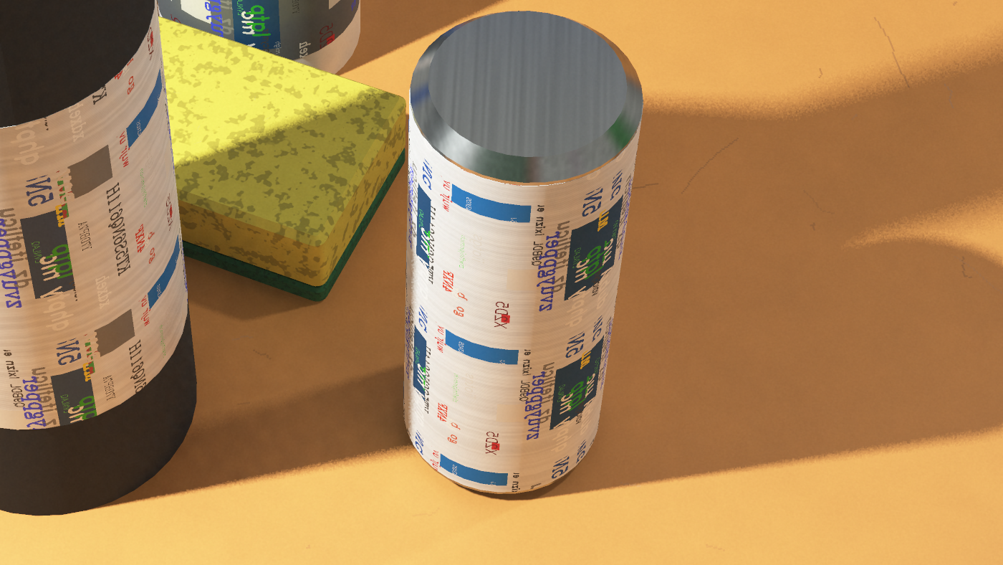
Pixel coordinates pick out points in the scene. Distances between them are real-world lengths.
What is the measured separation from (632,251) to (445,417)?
0.337ft

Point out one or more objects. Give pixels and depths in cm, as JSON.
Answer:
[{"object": "can", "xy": [514, 244], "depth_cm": 50.6}]

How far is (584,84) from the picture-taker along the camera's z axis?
502 millimetres

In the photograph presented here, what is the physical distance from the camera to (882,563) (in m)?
0.585

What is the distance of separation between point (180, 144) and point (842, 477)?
0.673 feet

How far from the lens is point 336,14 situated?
665 mm

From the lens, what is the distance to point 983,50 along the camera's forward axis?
0.703 m

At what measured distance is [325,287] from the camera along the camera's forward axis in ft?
2.055

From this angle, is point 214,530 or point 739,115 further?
point 739,115

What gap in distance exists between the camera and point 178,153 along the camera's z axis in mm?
625

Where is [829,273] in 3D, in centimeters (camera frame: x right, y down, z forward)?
(9.5, -0.3, 64.4)

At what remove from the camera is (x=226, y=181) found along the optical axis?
0.619 meters

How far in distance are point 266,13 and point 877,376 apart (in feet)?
0.669

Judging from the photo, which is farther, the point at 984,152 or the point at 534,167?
the point at 984,152

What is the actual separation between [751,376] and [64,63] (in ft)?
0.780

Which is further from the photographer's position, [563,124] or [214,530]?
[214,530]

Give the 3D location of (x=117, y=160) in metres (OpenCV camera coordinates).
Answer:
(-0.085, -0.027, 0.494)

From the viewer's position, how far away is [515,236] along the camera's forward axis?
1.652 feet
